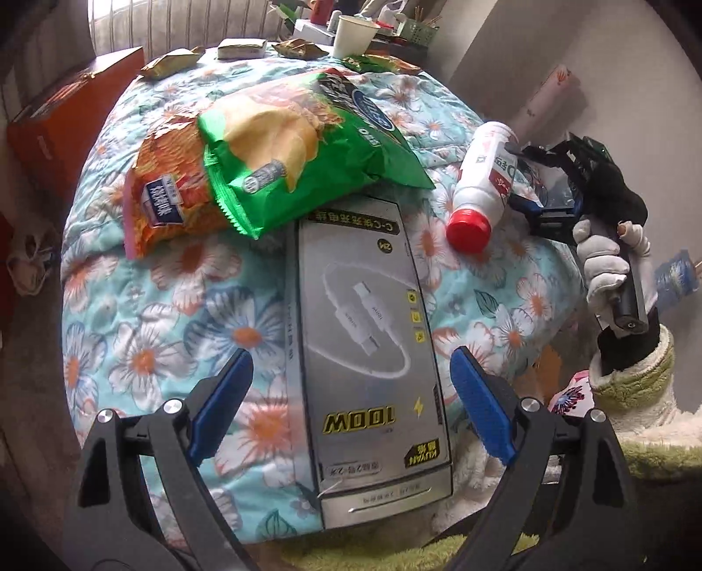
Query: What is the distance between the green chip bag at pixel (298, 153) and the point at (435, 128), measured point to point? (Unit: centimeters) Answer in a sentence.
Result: The point at (435, 128) lies at a distance from the green chip bag at pixel (298, 153) of about 24.3 centimeters.
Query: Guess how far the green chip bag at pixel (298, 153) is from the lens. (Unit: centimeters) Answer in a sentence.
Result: The estimated depth of the green chip bag at pixel (298, 153) from the camera is 15.2 centimeters.
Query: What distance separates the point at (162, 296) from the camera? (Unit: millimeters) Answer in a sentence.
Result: Relative to the camera, the point at (162, 296) sits at a depth of 143 millimeters.
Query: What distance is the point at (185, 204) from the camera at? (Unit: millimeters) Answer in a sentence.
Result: Looking through the camera, the point at (185, 204) is about 151 millimeters away.
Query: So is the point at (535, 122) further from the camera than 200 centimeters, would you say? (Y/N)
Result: N.
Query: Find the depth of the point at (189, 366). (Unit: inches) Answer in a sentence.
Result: The point at (189, 366) sits 5.2 inches from the camera.
